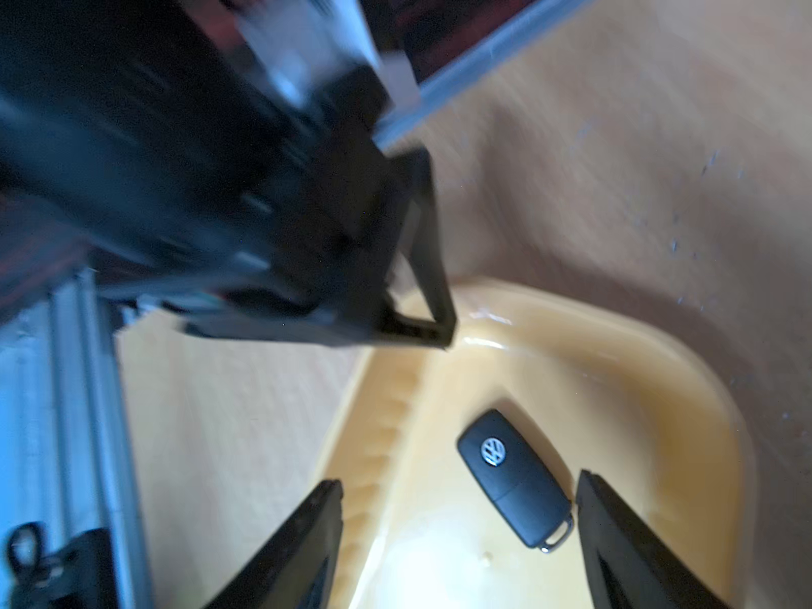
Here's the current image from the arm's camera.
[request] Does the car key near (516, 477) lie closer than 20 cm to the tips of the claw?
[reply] yes
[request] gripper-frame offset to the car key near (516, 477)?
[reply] 3.3 cm to the right; 6.9 cm down; 5.9 cm forward
